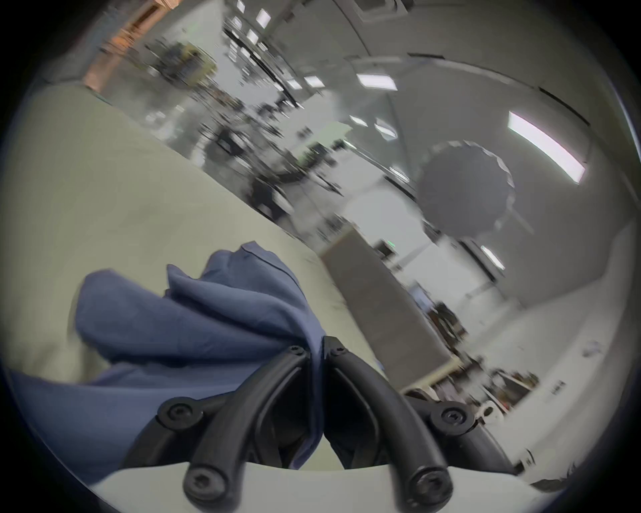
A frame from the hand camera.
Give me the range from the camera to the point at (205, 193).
Approx. 24.5 in

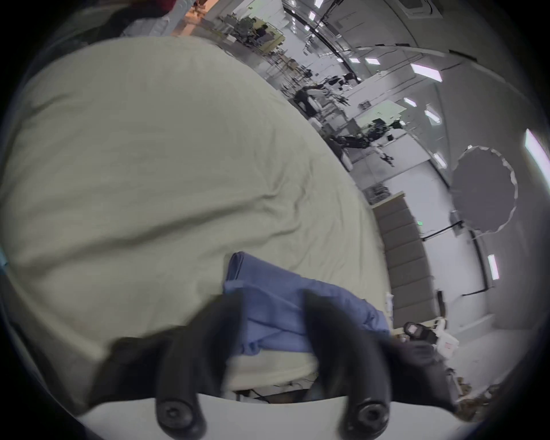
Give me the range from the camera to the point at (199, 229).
Approx. 6.9 in

